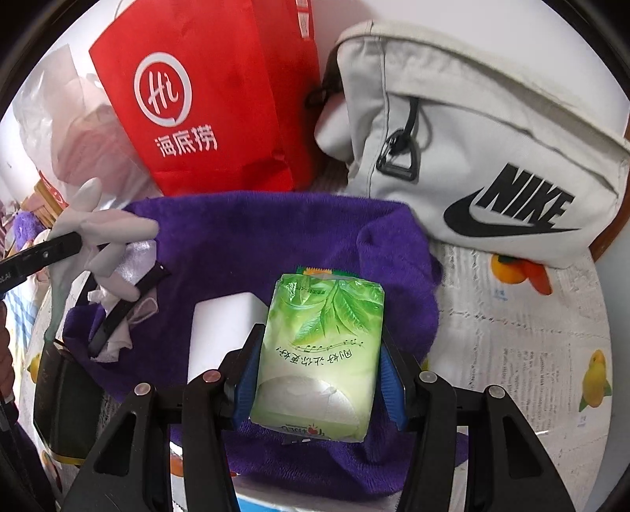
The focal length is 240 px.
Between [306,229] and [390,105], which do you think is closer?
[390,105]

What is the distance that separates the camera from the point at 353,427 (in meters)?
0.082

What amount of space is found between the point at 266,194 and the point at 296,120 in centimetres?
7.4

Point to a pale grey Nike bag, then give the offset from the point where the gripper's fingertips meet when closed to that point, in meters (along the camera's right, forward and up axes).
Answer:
(473,130), offset (0.101, -0.010, 0.129)

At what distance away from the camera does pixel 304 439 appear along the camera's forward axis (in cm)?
12.5

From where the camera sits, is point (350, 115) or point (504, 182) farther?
point (350, 115)

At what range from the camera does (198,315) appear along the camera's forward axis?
152 millimetres

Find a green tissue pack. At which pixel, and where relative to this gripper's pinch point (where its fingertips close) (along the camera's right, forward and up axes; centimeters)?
(319, 355), offset (-0.1, -3.0, -0.1)

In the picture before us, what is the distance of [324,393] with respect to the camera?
3.56 inches

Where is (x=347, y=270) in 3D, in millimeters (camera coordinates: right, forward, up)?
(22, 189, -2)

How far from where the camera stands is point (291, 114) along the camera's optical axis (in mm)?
179

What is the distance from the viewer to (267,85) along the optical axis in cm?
14.0

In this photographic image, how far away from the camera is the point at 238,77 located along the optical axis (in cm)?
13.4

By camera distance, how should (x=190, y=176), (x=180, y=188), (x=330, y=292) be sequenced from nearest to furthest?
(x=330, y=292), (x=190, y=176), (x=180, y=188)

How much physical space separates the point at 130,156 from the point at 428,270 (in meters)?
0.391

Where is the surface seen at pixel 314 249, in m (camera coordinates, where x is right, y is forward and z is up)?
(-0.005, 0.204, 0.016)

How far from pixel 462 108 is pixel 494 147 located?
0.034 meters

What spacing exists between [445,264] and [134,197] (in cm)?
40.5

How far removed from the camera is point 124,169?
24.1 cm
